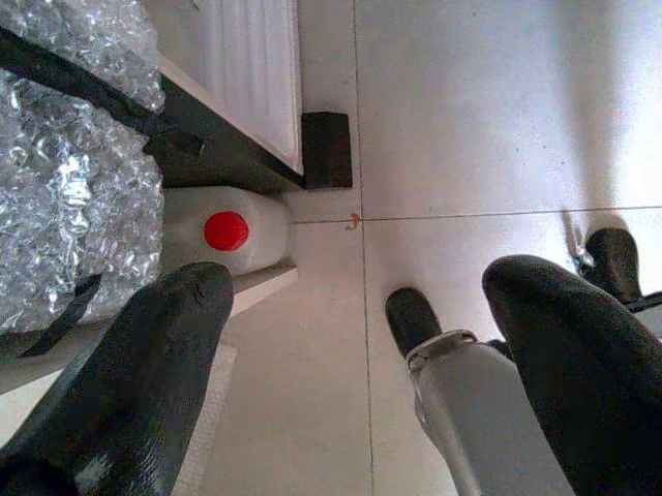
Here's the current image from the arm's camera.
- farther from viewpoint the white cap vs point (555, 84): no white cap visible
